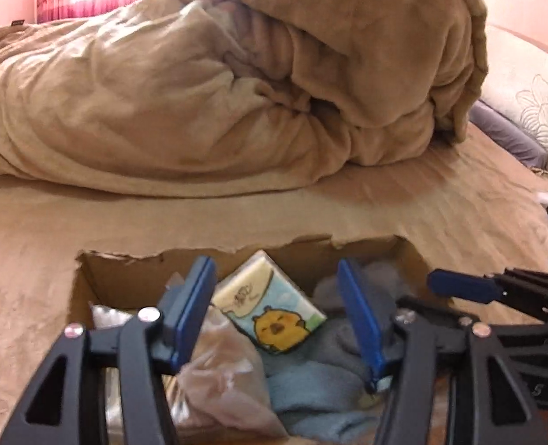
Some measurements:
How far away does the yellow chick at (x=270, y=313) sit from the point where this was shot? 0.166 meters.
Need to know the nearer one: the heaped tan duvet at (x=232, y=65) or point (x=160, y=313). Point (x=160, y=313).
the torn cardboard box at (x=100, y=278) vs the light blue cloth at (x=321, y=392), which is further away The torn cardboard box.
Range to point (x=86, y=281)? 0.143 meters.
